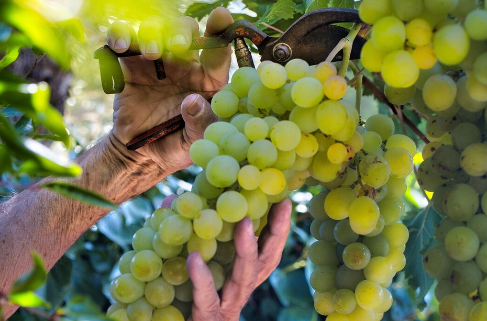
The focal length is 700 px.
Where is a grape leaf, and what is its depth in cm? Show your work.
Location: (419, 248)
Endpoints: (417, 302), (426, 207)
Span in the image = sqrt((426 - 417)**2 + (302 - 207)**2) = 95 px
Real span ~ 8.8 cm
Depth = focal length * real span / span in the image = 700 * 8.8 / 95 = 64.8 cm
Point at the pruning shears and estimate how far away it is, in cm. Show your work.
Location: (269, 47)
Endpoints: (106, 91), (360, 20)
Span in the image = sqrt((360 - 106)**2 + (91 - 20)**2) = 264 px
Real span ~ 19.2 cm
Depth = focal length * real span / span in the image = 700 * 19.2 / 264 = 50.9 cm
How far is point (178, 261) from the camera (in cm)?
41.0
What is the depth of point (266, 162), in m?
0.409
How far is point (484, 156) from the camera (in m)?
0.396
